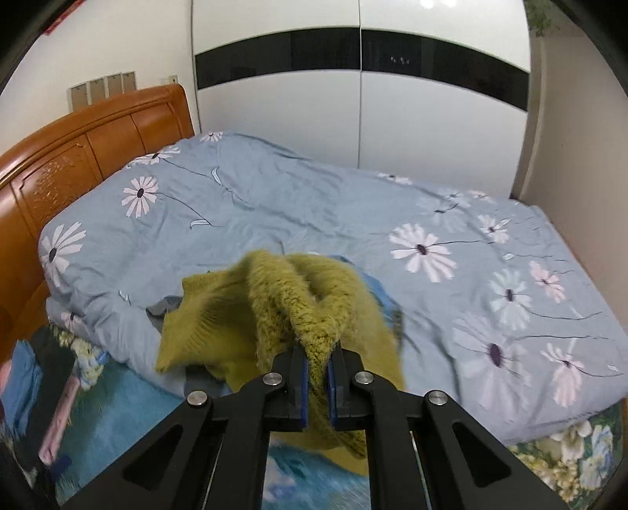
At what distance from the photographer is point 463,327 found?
1.335ft

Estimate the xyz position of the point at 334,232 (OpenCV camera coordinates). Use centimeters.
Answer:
(6.2, -10.7, 71.1)

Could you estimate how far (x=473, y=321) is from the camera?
0.42m

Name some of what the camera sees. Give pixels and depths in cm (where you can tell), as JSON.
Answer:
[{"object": "sweater", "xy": [298, 298]}, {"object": "white wardrobe", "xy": [353, 110], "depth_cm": 112.5}]

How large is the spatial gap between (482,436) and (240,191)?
0.95 metres

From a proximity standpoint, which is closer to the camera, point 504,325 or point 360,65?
point 504,325

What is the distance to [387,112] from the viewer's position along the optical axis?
1.09 metres

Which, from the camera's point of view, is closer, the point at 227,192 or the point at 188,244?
the point at 188,244

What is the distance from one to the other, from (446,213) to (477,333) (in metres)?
0.55

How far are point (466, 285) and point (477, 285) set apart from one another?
3.6cm

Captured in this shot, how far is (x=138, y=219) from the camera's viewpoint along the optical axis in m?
0.60

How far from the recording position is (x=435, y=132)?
1.08m

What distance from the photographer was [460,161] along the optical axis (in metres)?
1.14

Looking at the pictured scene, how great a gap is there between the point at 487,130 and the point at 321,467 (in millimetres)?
1648

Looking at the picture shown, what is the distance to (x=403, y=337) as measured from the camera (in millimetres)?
412

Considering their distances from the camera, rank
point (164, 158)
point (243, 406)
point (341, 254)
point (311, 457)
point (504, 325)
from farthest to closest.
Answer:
point (164, 158) → point (341, 254) → point (504, 325) → point (311, 457) → point (243, 406)

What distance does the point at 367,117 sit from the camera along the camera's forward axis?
3.718 feet

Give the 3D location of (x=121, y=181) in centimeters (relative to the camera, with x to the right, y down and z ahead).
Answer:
(-64.8, -29.7, 58.5)
